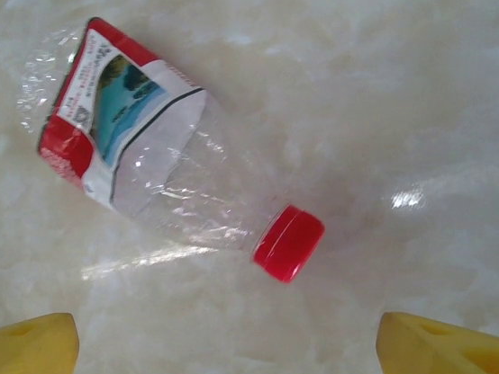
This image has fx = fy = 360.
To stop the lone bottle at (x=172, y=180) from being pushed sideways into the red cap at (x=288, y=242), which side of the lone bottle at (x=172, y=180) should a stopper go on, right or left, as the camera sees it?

Right.

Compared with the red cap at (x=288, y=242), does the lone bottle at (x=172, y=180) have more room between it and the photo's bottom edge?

Yes.

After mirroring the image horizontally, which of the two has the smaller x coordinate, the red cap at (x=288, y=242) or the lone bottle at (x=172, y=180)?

The red cap.

